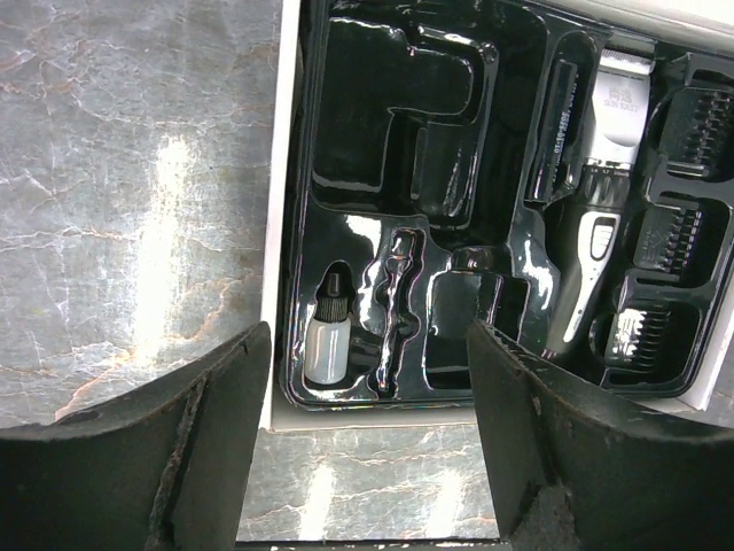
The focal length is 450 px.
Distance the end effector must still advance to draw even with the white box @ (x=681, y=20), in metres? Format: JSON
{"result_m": 0.147}
